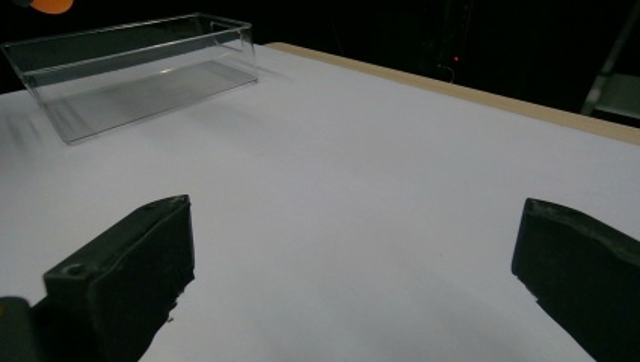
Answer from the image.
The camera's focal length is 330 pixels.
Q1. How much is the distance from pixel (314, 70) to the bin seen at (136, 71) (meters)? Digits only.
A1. 0.257

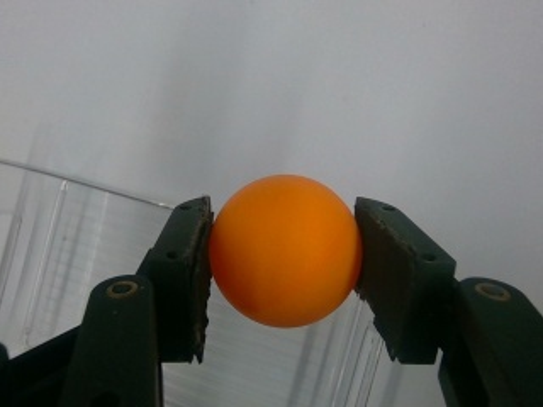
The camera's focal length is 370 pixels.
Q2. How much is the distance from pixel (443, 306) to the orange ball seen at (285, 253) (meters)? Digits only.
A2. 0.030

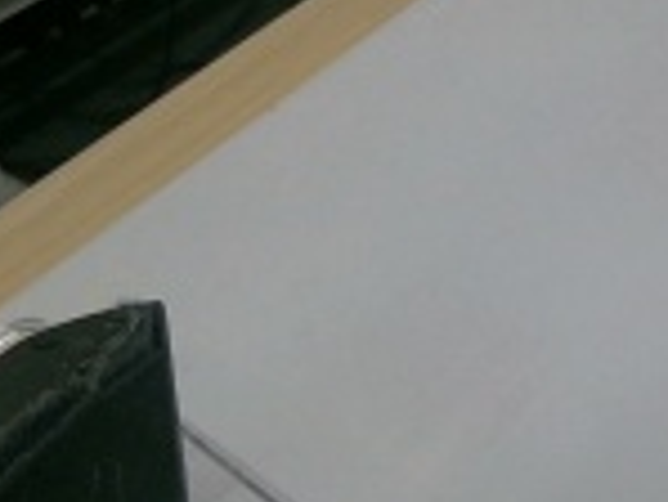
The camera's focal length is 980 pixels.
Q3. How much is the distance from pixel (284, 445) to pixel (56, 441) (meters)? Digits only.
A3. 0.262

